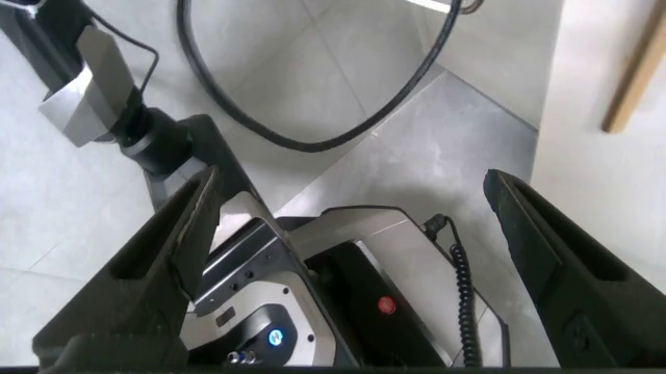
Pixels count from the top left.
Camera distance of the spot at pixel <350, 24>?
0.718 m.

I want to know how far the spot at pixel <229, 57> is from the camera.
Roughly 0.646 m from the viewpoint.

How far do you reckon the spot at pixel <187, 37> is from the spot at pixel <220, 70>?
They're about 0.082 m apart.

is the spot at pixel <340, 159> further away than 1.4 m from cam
no

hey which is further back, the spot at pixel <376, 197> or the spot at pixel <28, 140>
I'd go with the spot at pixel <376, 197>.

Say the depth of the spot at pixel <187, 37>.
Approximately 0.589 m.

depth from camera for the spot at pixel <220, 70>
0.656 m or so.

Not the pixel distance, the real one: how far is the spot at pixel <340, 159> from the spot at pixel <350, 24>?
About 0.393 m, straight-line.

